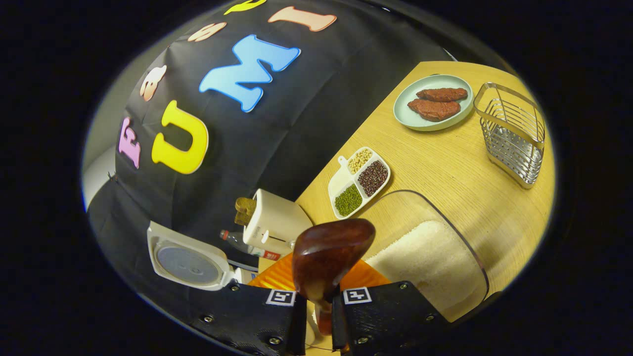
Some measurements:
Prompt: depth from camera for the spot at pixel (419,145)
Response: approximately 25.6 cm

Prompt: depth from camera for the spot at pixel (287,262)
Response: approximately 10.3 cm

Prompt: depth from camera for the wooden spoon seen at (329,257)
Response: approximately 5.6 cm

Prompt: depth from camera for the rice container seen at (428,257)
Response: approximately 14.5 cm

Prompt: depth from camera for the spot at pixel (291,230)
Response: approximately 32.8 cm

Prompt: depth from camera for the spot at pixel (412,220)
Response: approximately 20.1 cm

